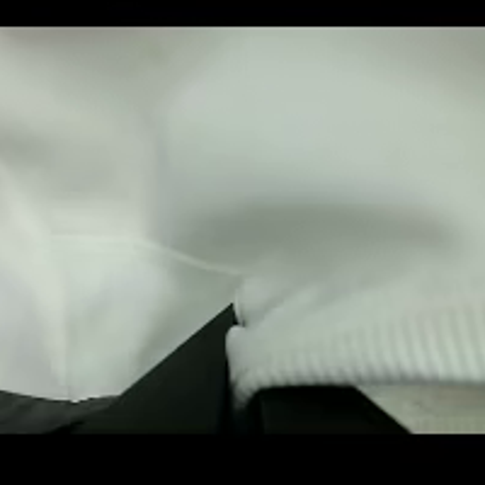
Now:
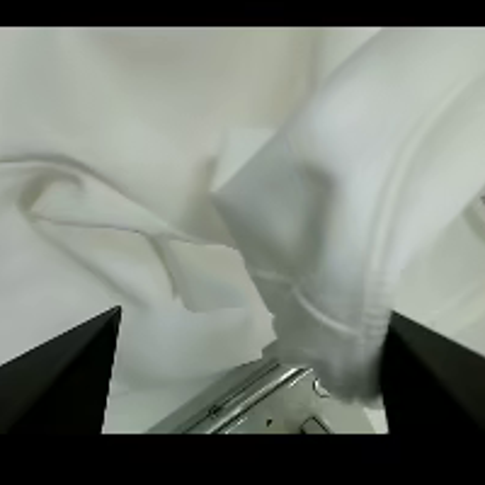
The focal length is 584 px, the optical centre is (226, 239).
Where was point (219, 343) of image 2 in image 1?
out of view
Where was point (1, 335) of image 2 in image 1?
out of view
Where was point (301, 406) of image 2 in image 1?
out of view
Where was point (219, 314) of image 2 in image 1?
out of view
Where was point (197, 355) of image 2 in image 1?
out of view
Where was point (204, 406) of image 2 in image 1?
out of view
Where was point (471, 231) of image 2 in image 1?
out of view
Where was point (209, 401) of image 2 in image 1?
out of view
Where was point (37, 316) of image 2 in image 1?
out of view
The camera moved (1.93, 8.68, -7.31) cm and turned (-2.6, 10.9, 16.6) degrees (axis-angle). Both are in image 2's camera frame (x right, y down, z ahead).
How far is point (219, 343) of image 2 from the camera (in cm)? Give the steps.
Match in image 1: out of view, so can't triangulate
Depth ≈ 35.3 cm
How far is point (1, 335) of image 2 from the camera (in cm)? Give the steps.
Match in image 1: out of view, so can't triangulate
Depth ≈ 27.0 cm
